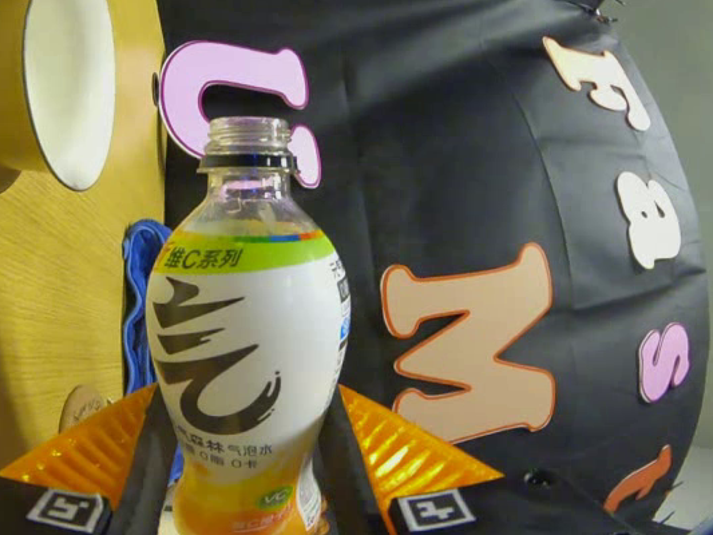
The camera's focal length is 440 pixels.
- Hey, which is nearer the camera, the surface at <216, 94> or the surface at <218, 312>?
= surface at <218, 312>
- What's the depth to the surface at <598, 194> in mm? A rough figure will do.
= 801
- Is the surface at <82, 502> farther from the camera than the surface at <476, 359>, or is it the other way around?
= surface at <476, 359>
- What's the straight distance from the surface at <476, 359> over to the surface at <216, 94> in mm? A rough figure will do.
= 670
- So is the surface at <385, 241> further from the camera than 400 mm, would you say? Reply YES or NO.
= YES
